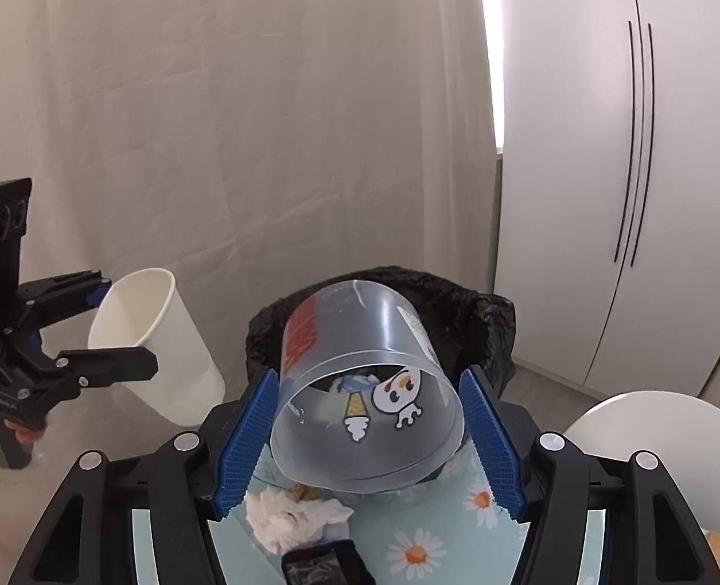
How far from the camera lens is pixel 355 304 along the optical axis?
128 millimetres

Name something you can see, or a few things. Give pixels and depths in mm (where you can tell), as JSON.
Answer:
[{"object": "white chair", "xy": [670, 465]}, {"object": "crumpled tissue", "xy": [291, 516], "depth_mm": 284}, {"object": "black bag", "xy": [481, 321], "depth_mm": 308}, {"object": "paper cup", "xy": [159, 344], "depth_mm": 162}, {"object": "clear plastic cup", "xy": [366, 390]}, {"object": "small black tray", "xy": [329, 571], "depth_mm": 237}]

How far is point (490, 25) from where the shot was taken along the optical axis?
2.840 feet

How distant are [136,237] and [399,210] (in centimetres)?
58.6

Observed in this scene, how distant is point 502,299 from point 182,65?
21.25 inches

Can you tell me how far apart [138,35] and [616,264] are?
4.461ft

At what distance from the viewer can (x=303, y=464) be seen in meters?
0.124

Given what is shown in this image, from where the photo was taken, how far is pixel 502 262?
1.306m

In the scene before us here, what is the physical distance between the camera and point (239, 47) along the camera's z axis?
1.475 ft

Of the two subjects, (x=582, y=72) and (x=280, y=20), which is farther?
(x=582, y=72)

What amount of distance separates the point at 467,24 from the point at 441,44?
185 millimetres

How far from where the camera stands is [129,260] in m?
0.448

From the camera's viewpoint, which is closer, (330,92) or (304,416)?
(304,416)

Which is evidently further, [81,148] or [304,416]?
[81,148]

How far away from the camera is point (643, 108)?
26.30 inches

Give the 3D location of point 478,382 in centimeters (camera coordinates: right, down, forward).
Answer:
(3.6, 2.7, 10.0)

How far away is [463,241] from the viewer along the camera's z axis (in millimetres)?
1098

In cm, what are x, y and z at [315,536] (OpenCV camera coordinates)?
(-4.4, 23.5, 27.9)
